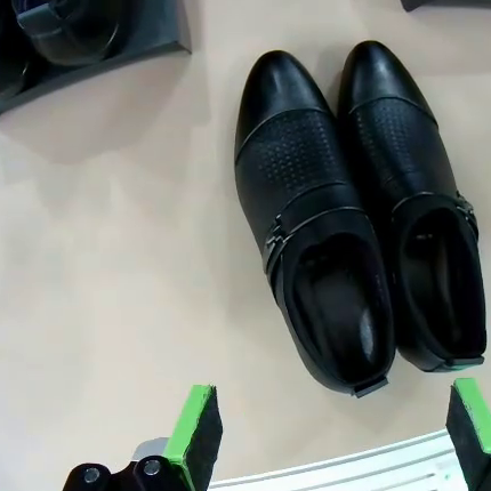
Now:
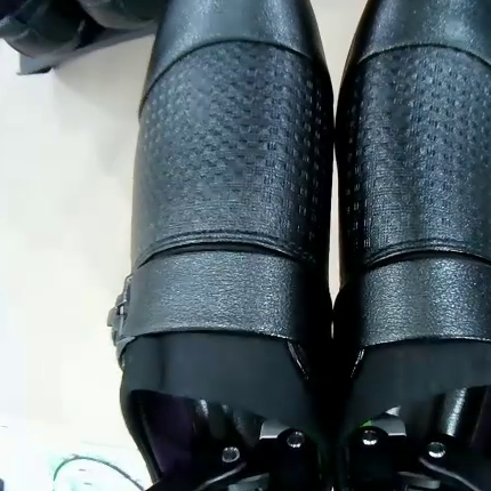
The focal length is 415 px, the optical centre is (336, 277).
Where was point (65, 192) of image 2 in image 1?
[17, 245]
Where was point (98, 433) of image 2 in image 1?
out of view
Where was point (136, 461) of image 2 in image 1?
out of view
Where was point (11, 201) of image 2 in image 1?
out of view
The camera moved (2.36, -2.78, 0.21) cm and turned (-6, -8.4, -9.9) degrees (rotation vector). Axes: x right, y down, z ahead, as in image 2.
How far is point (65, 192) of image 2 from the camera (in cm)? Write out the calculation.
Match in image 1: (17, 245)
Lens distortion: too large to triangulate
Depth ~ 33.4 cm
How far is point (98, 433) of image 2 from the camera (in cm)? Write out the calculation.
Match in image 1: out of view, so can't triangulate
Depth ~ 37.7 cm
